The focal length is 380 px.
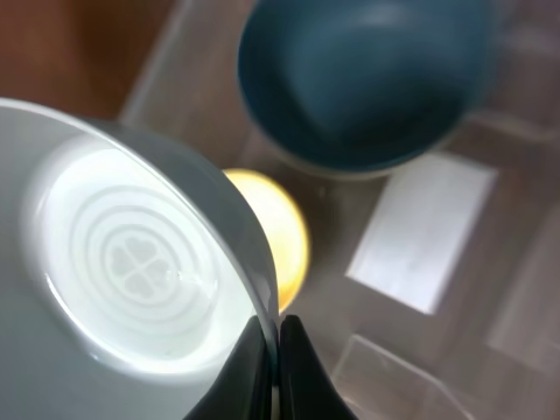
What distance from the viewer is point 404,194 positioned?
0.31 metres

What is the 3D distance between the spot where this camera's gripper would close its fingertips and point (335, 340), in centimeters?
23.1

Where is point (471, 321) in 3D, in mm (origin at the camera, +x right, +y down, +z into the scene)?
(144, 83, 286)

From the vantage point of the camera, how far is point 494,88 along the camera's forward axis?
30.1 centimetres

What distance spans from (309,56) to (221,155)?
0.12 metres

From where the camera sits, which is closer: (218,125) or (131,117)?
(218,125)

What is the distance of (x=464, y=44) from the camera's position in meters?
0.26

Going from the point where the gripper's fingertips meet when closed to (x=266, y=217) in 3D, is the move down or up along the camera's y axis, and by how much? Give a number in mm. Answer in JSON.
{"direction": "up", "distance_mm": 28}

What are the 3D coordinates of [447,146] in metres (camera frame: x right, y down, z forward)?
(0.133, -0.051, 0.304)

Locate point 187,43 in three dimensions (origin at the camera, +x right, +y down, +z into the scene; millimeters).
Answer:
(-96, -173, 389)

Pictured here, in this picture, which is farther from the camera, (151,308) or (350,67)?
(350,67)

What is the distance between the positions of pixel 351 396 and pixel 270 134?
21.3 centimetres

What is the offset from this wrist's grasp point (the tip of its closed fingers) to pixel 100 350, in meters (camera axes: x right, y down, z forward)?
(-0.074, 0.026, 0.065)

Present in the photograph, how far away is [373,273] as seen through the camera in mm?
308

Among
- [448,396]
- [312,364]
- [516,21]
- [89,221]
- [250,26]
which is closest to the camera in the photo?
[312,364]

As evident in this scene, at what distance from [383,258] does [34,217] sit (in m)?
0.24

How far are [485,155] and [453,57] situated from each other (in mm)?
81

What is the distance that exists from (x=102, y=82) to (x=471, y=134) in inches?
14.80

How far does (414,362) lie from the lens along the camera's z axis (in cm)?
29.2

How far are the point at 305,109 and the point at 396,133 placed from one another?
0.07 m

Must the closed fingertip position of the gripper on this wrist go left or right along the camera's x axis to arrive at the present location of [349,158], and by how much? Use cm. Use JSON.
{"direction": "right", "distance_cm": 5.3}

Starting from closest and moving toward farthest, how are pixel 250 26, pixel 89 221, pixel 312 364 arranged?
pixel 312 364, pixel 89 221, pixel 250 26

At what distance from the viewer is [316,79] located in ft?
1.01

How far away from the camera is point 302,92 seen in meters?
0.31

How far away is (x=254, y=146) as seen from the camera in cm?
35.2

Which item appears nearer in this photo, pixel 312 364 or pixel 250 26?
pixel 312 364

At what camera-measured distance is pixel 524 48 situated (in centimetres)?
29.9
